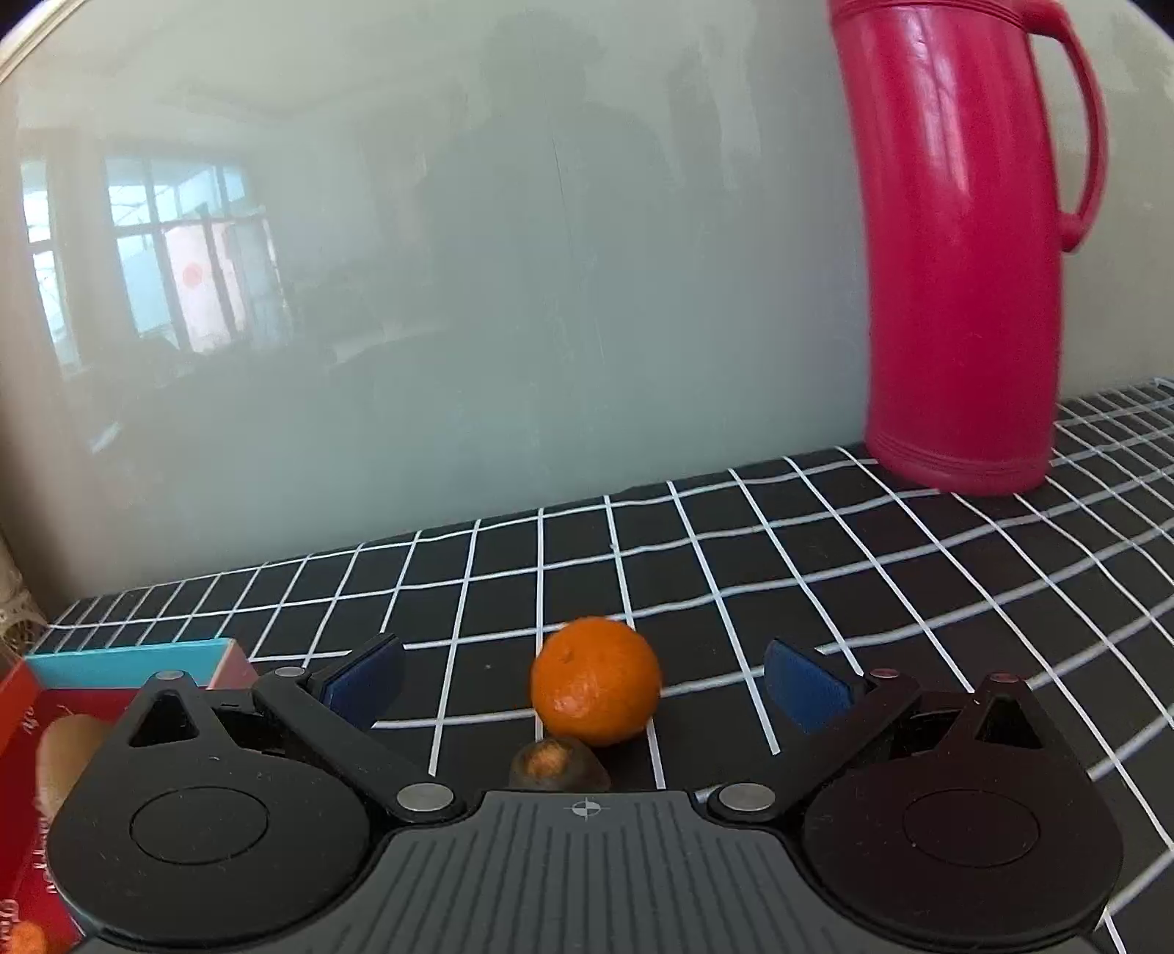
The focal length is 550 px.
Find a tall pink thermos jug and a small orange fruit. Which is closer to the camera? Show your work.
Tall pink thermos jug: at (968, 230), depth ≈ 19.3 cm
Small orange fruit: at (596, 674), depth ≈ 15.3 cm
Compare the depths: 15.3 < 19.3
Answer: small orange fruit
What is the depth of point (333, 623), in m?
0.253
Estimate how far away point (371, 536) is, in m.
0.362
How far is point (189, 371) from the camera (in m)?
0.300
